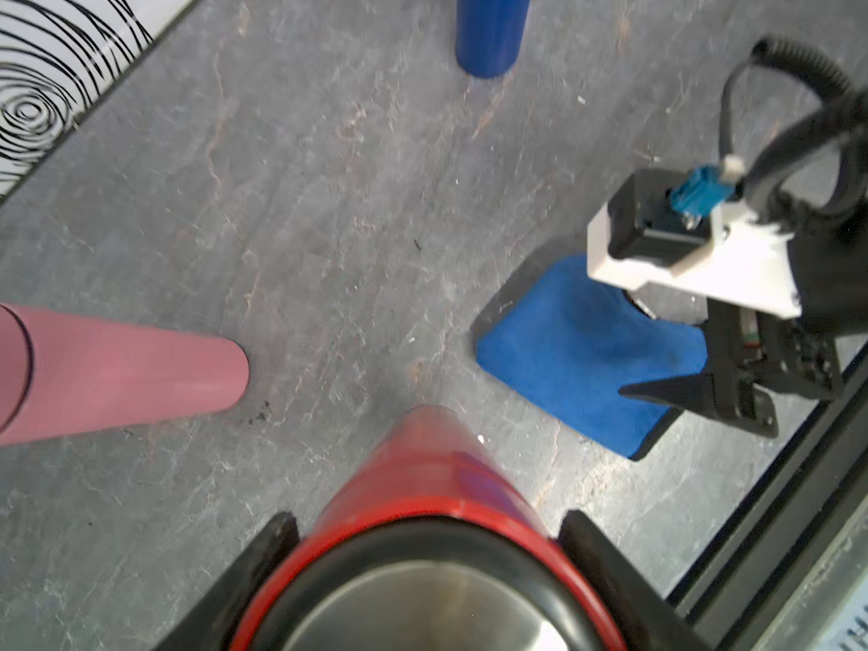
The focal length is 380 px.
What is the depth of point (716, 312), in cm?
19.6
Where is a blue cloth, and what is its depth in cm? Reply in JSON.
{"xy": [576, 343], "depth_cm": 31.3}
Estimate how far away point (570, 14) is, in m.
0.390
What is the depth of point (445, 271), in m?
0.363
